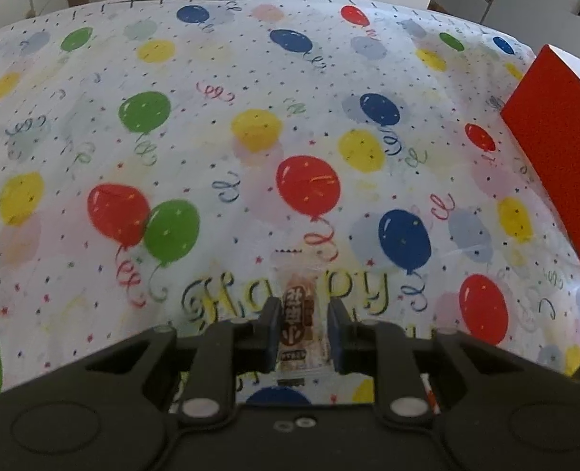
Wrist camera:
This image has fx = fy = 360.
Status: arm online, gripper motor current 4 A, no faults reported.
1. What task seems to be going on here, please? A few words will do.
Picking up a small wrapped item
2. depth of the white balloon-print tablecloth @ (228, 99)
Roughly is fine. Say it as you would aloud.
two hundred seventy-one millimetres
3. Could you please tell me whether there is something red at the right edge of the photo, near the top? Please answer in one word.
Yes
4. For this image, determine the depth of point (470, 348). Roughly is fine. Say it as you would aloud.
eighty-one millimetres
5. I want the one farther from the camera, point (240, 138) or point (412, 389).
point (240, 138)
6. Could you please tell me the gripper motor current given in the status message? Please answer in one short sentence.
The gripper motor current is 4 A.
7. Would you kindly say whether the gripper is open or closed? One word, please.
Open
